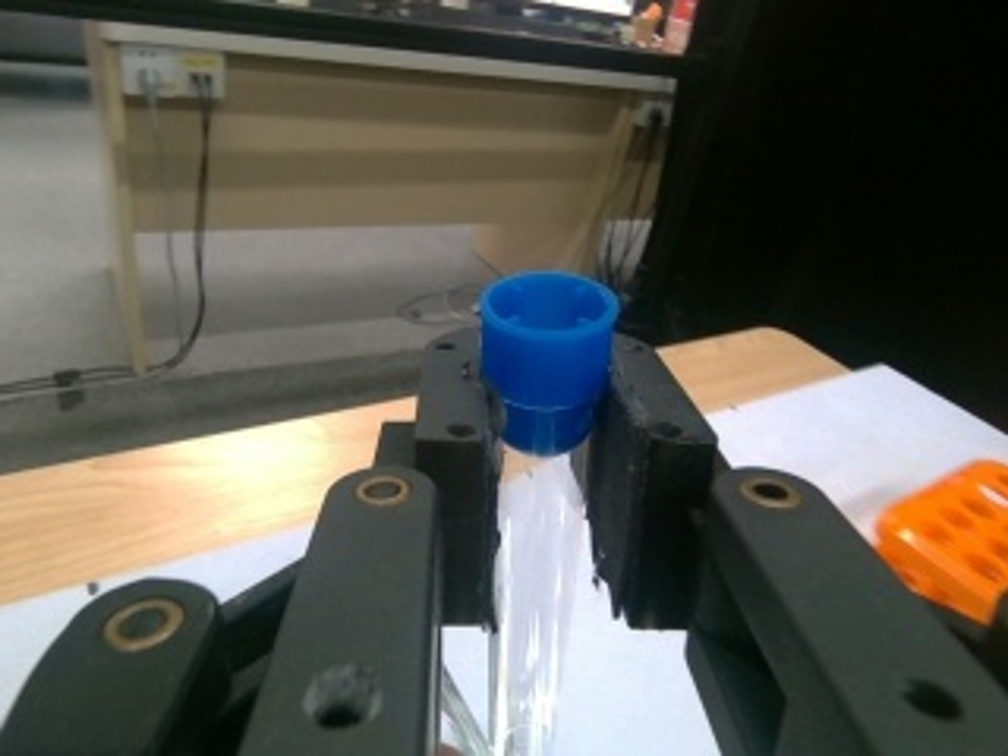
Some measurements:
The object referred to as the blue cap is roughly 0.026 m long.
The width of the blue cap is 0.018 m.
